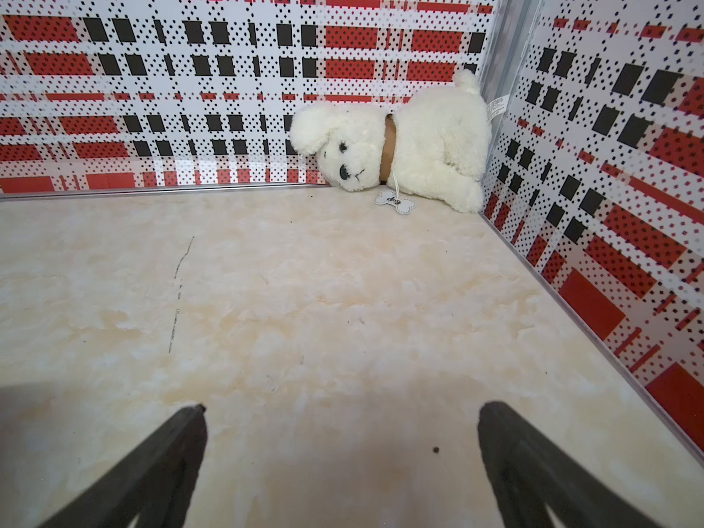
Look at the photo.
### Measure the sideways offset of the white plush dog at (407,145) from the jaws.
right 0.089 metres

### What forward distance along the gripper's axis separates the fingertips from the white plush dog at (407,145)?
about 0.348 metres

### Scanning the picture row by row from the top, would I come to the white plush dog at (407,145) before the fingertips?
yes

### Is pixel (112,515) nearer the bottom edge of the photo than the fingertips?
yes

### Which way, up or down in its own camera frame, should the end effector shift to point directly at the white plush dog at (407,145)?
up

